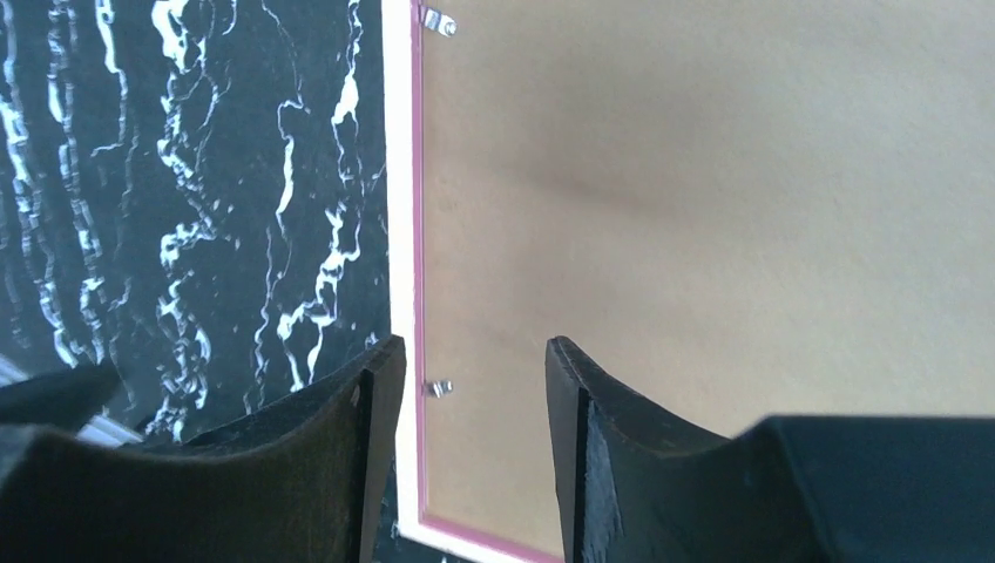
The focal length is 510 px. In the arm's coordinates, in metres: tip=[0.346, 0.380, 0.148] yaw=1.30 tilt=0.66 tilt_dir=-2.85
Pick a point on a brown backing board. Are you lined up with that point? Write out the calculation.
Brown backing board: pixel (710, 163)
Where the gripper would land, going straight down: (572, 250)
Error right in the picture ≈ 0.059 m
Error up in the picture ≈ 0.044 m
Picture right, in the arm's axes = (cos(yaw), sin(yaw)) = (cos(1.30), sin(1.30)) = (0.267, 0.964)
Picture up, in the arm's axes = (-sin(yaw), cos(yaw)) = (-0.964, 0.267)
Move = error right * picture right + error up * picture up = 0.059 * (0.267, 0.964) + 0.044 * (-0.964, 0.267) = (-0.027, 0.069) m
Goal = tip + move = (0.346, 0.380) + (-0.027, 0.069) = (0.319, 0.449) m
Distance to move = sqrt((-0.027)^2 + 0.069^2) = 0.074 m
Lined up (within 0.02 m)? 0.074 >= 0.02, so no
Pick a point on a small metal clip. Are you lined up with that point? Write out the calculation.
Small metal clip: pixel (440, 387)
Where the gripper would land, going straight down: (572, 250)
Error right in the picture ≈ -0.075 m
Error up in the picture ≈ -0.091 m
Picture right, in the arm's axes = (cos(yaw), sin(yaw)) = (cos(1.30), sin(1.30)) = (0.267, 0.964)
Picture up, in the arm's axes = (-sin(yaw), cos(yaw)) = (-0.964, 0.267)
Move = error right * picture right + error up * picture up = -0.075 * (0.267, 0.964) + (-0.091) * (-0.964, 0.267) = (0.068, -0.097) m
Goal = tip + move = (0.346, 0.380) + (0.068, -0.097) = (0.414, 0.283) m
Distance to move = sqrt(0.068^2 + (-0.097)^2) = 0.118 m
Lined up (within 0.02 m)? 0.118 >= 0.02, so no
